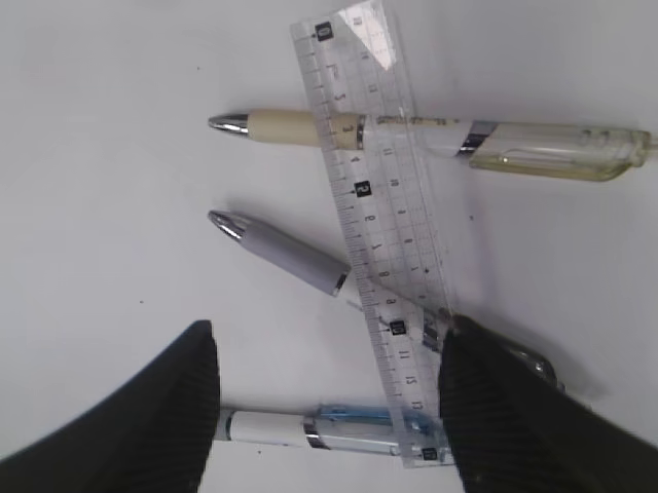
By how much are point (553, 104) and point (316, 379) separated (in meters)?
0.131

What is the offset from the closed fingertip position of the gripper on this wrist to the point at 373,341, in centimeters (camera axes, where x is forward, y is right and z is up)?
(6.0, 1.6, -1.6)

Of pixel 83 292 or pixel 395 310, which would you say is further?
pixel 83 292

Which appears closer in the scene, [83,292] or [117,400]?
[117,400]

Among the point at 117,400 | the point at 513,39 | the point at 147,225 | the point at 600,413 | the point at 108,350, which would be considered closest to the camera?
the point at 117,400

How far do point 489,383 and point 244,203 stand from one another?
4.84 inches

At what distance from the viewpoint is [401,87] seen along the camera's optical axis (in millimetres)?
166

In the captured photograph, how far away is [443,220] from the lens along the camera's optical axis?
174 millimetres

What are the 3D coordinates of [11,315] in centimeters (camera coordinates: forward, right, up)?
(23.0, -14.4, -4.0)

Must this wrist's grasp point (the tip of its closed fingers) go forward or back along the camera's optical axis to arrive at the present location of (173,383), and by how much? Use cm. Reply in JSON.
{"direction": "back", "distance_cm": 3.4}

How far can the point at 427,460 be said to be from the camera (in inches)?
7.28

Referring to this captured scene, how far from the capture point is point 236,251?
0.194 meters

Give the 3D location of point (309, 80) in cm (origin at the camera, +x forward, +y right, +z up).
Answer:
(16.1, -0.7, 4.7)

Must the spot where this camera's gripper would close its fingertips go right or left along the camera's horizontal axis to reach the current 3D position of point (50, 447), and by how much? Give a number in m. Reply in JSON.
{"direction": "left", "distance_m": 0.037}

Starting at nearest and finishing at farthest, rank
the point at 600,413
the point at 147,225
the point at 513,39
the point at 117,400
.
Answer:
the point at 117,400
the point at 513,39
the point at 600,413
the point at 147,225

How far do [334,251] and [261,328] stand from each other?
4.5cm

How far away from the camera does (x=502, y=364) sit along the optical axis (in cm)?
9.3

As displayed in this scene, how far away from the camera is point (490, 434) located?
0.286ft

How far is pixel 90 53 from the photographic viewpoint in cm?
18.8

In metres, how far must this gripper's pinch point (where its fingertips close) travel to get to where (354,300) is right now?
0.058

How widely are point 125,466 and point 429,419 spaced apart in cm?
14.2

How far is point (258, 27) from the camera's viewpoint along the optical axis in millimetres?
171

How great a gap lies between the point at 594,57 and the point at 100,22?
6.56 inches

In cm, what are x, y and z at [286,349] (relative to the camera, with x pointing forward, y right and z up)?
(20.0, -1.8, -4.9)

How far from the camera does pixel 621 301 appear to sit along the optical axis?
0.548 feet

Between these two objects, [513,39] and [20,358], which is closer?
[513,39]

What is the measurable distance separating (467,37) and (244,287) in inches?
4.69
